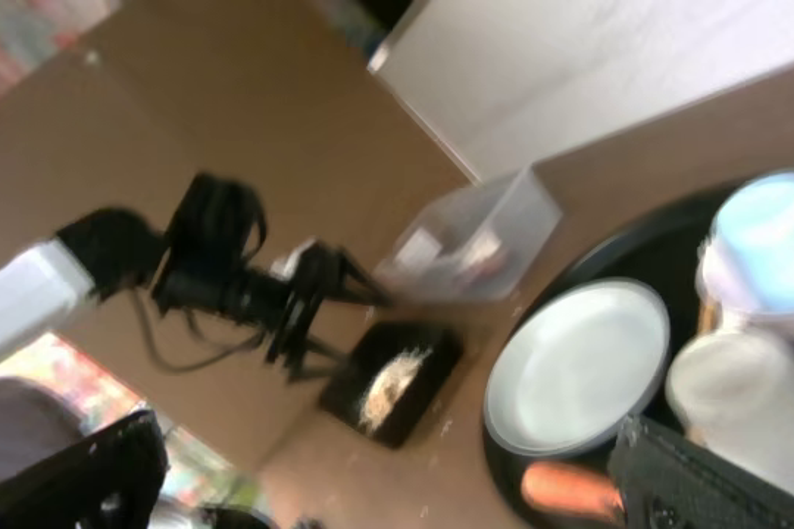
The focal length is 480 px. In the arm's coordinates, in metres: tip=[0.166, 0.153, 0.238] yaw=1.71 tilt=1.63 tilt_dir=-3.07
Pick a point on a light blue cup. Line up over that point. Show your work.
Light blue cup: at (790, 235)
Going straight down, the gripper lands: below the image
Error right in the image ≈ 0.156 m
Error up in the image ≈ 0.186 m
Image right, in the arm's axes = (cos(yaw), sin(yaw)) = (cos(1.71), sin(1.71)) = (-0.139, 0.990)
Image up, in the arm's axes = (-sin(yaw), cos(yaw)) = (-0.990, -0.139)
Move = error right * image right + error up * image up = 0.156 * (-0.139, 0.990) + 0.186 * (-0.990, -0.139) = (-0.206, 0.129) m
New position = tip + move = (0.166, 0.153) + (-0.206, 0.129) = (-0.040, 0.282) m
Distance to move = sqrt((-0.206)^2 + 0.129^2) = 0.243 m
Lined up before moving (within 0.02 m)? 0.243 >= 0.02, so no
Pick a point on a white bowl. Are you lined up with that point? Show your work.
White bowl: at (577, 373)
Going straight down, the gripper lands: below the image
Error right in the image ≈ -0.001 m
Error up in the image ≈ 0.300 m
Image right, in the arm's axes = (cos(yaw), sin(yaw)) = (cos(1.71), sin(1.71)) = (-0.139, 0.990)
Image up, in the arm's axes = (-sin(yaw), cos(yaw)) = (-0.990, -0.139)
Move = error right * image right + error up * image up = -0.001 * (-0.139, 0.990) + 0.300 * (-0.990, -0.139) = (-0.297, -0.043) m
New position = tip + move = (0.166, 0.153) + (-0.297, -0.043) = (-0.131, 0.110) m
Distance to move = sqrt((-0.297)^2 + (-0.043)^2) = 0.300 m
Lined up (within 0.02 m)? 0.300 >= 0.02, so no
